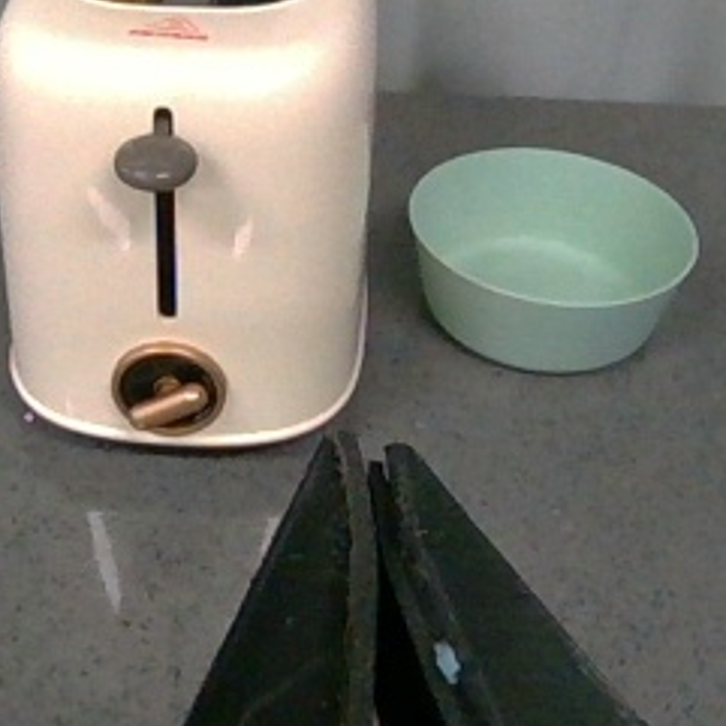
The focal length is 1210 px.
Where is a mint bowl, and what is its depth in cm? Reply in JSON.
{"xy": [555, 257], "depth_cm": 55.8}
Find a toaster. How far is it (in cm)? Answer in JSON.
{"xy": [179, 140], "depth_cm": 35.3}
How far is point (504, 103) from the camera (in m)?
0.715
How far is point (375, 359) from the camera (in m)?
0.500
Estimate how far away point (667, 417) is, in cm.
47.3
